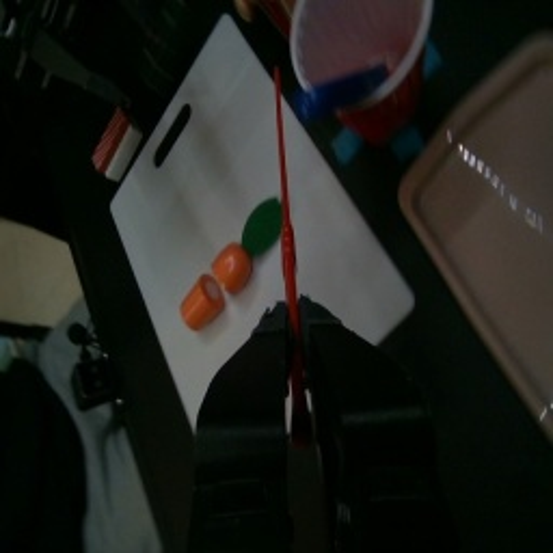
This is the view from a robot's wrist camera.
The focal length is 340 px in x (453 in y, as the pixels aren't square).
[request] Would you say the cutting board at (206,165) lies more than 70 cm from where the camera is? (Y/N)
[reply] N
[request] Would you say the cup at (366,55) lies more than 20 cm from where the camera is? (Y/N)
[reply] Y
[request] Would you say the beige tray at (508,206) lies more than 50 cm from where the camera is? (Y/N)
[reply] N
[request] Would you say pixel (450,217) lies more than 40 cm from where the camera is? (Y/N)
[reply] N
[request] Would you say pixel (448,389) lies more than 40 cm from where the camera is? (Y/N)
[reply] N
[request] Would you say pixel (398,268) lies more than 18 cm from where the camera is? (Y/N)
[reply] Y
